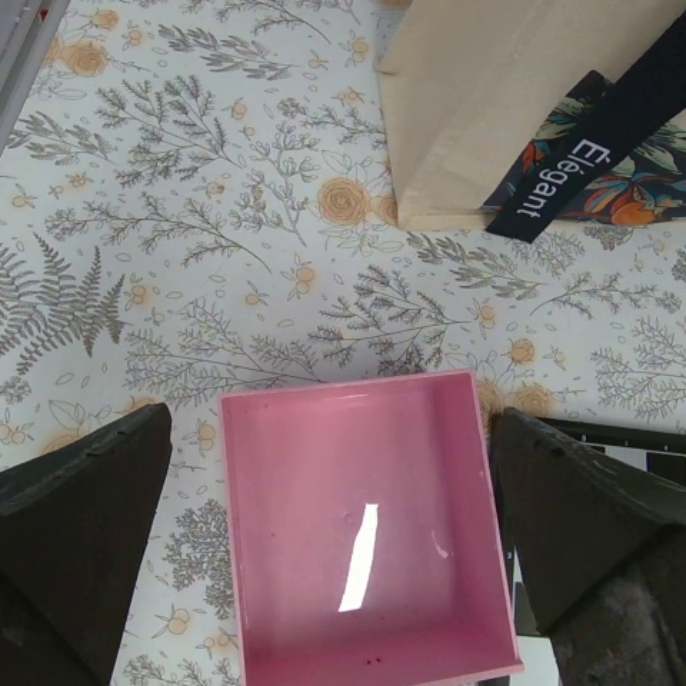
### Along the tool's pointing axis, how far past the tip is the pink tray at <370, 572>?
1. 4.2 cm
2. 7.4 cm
1

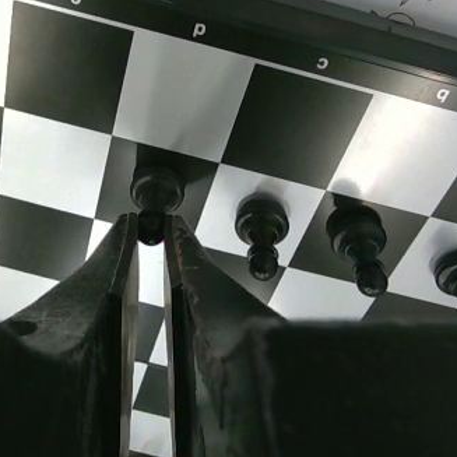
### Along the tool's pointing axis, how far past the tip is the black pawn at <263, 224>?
0.5 cm

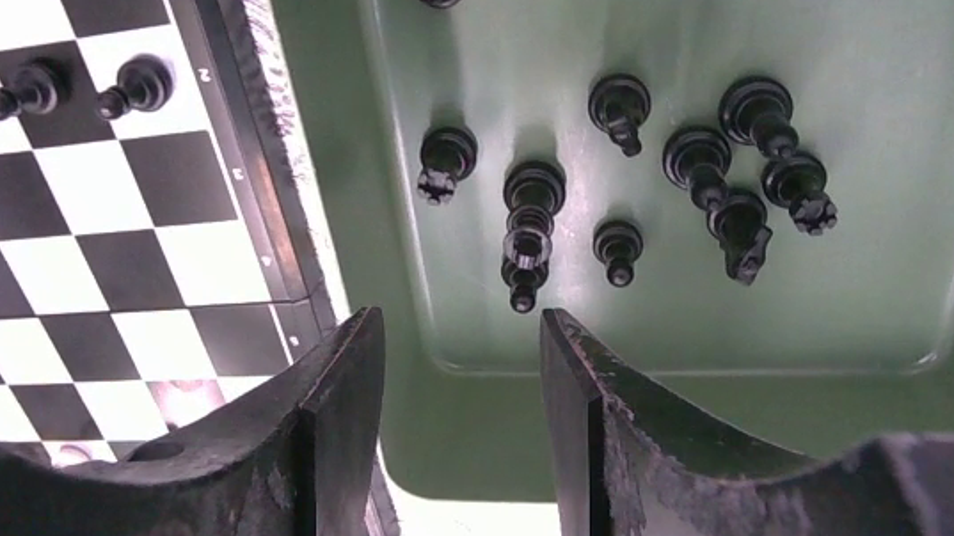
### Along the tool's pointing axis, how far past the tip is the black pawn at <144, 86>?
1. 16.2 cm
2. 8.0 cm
2

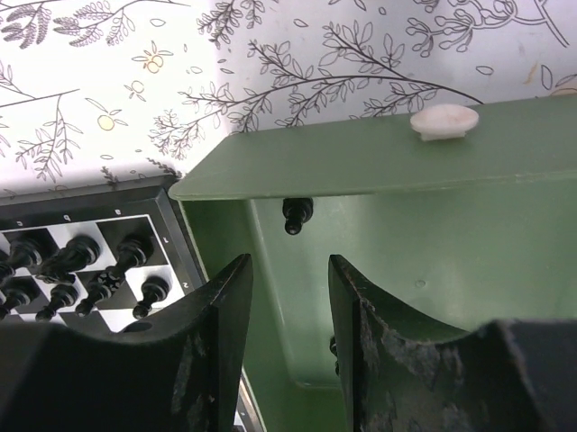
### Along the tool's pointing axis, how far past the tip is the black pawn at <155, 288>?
1.8 cm

